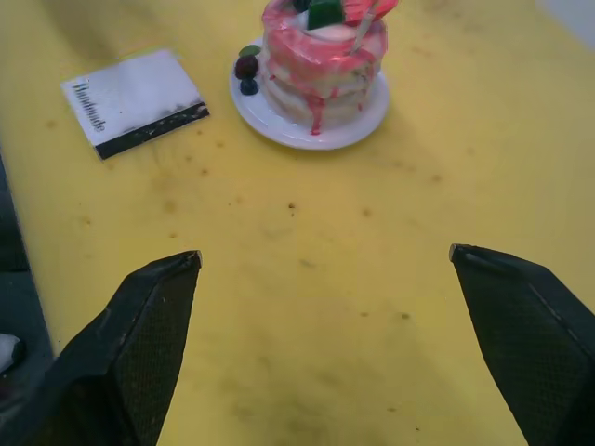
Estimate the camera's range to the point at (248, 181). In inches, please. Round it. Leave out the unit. 10
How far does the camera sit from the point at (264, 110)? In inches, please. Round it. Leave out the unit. 10
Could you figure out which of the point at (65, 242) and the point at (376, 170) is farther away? point at (376, 170)
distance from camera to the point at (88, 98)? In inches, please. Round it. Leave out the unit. 10
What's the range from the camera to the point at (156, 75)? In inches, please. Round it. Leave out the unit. 11
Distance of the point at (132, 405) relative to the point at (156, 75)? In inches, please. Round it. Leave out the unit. 11
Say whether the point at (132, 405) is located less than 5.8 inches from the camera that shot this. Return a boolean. true
